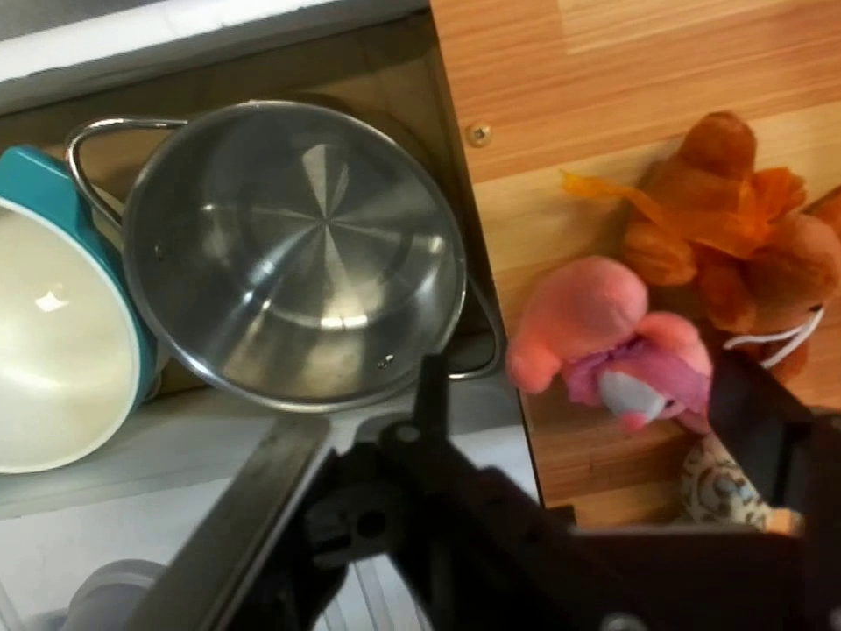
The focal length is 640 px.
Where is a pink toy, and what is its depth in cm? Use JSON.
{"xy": [628, 356], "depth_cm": 18.1}
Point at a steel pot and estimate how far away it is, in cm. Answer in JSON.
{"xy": [297, 264], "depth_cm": 27.5}
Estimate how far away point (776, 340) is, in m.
0.179
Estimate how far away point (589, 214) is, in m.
0.204
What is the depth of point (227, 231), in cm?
26.5
